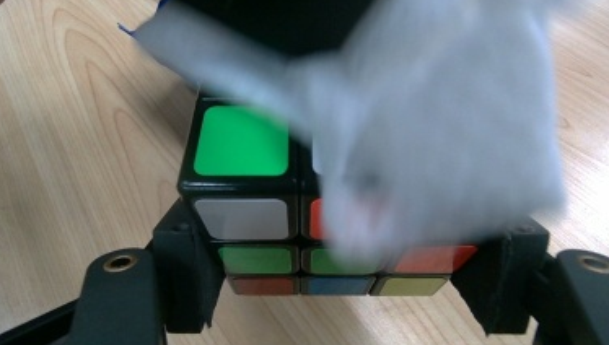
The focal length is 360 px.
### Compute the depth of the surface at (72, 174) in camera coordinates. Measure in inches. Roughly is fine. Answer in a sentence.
The camera is separated from the surface at (72, 174) by 7 inches.

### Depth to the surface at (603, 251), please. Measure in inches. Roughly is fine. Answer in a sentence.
The z-distance from the camera to the surface at (603, 251) is 7 inches.

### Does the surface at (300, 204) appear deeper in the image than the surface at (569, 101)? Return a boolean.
False

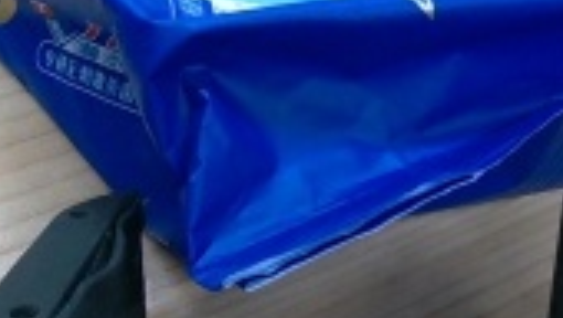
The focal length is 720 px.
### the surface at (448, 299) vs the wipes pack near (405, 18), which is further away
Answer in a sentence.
Between the surface at (448, 299) and the wipes pack near (405, 18), the greater distance from the camera belongs to the surface at (448, 299).

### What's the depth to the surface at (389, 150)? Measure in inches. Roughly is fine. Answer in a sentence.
In camera coordinates, the surface at (389, 150) has a depth of 3 inches.

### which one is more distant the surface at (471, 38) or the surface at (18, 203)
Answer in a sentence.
Looking at the surface at (471, 38) and the surface at (18, 203), the one further back is the surface at (18, 203).

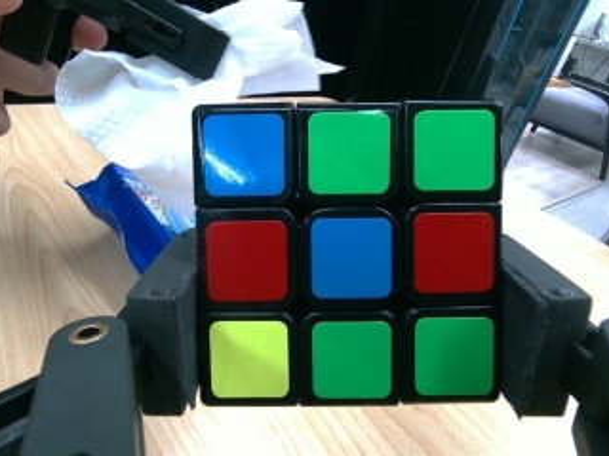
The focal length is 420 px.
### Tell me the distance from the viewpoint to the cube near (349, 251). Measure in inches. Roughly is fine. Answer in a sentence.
The range from the camera to the cube near (349, 251) is 3 inches.

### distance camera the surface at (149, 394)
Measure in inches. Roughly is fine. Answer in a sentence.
The camera's distance to the surface at (149, 394) comes out to 3 inches.

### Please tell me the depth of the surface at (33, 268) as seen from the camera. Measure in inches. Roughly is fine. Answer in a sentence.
The photo places the surface at (33, 268) at a depth of 10 inches.

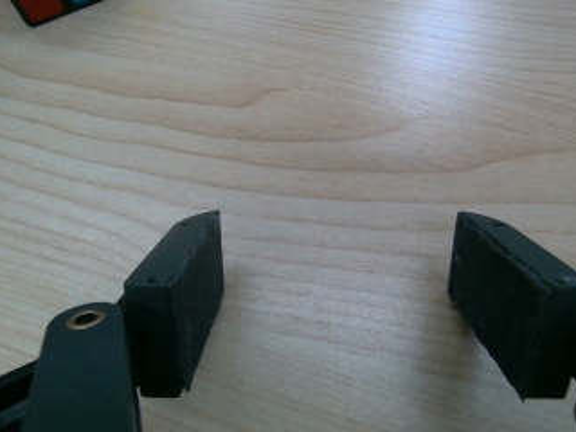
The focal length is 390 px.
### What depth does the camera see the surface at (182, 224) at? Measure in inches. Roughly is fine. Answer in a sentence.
From where the picture was taken, the surface at (182, 224) is about 3 inches away.

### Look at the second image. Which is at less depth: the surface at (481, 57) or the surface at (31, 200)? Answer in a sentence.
Of the surface at (481, 57) and the surface at (31, 200), the one in front from the camera's view is the surface at (481, 57).

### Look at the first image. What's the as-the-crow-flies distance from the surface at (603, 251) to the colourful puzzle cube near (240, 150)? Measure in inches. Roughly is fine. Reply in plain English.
Straight-line distance, the surface at (603, 251) to the colourful puzzle cube near (240, 150): 8 inches.

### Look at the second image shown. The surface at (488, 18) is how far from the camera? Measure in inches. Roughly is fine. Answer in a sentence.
The camera's distance to the surface at (488, 18) comes out to 3 inches.

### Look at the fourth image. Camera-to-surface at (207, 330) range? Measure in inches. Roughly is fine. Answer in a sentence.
The camera sees the surface at (207, 330) at a depth of 3 inches.

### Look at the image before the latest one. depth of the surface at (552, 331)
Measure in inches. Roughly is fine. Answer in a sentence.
The photo places the surface at (552, 331) at a depth of 3 inches.

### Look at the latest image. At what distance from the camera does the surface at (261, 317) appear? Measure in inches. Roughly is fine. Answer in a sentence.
The camera's distance to the surface at (261, 317) comes out to 4 inches.

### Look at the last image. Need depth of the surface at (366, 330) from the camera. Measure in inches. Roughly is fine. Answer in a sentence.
The surface at (366, 330) lies at roughly 4 inches from the camera.

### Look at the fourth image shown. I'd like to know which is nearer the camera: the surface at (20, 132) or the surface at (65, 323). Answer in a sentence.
Measured from the camera, the closer of the surface at (20, 132) and the surface at (65, 323) is the surface at (65, 323).

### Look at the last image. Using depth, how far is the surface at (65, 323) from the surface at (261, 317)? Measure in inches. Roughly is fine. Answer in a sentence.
A string stretched from the surface at (65, 323) to the surface at (261, 317) would measure 2 inches.

